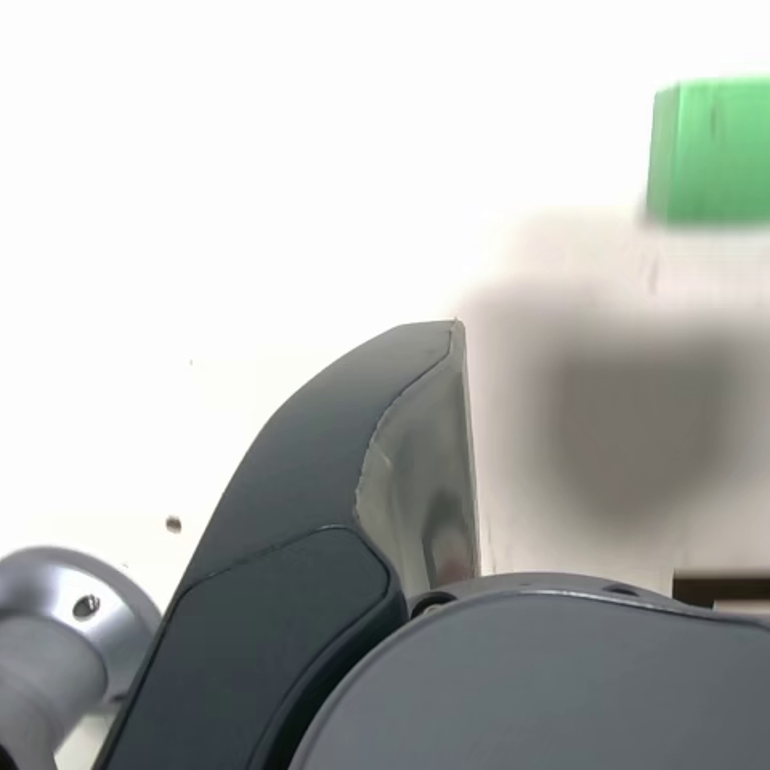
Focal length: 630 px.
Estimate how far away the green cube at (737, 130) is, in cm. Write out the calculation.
Physical size: about 3.9 cm
Edge pixels: (737, 79), (737, 223)
Size in the image = 223 - 79 = 144 px
Depth = focal length * physical size / size in the image = 630 * 3.9 / 144 = 17.1 cm
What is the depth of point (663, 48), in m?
0.201
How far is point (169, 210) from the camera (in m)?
0.242
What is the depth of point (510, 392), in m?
0.253
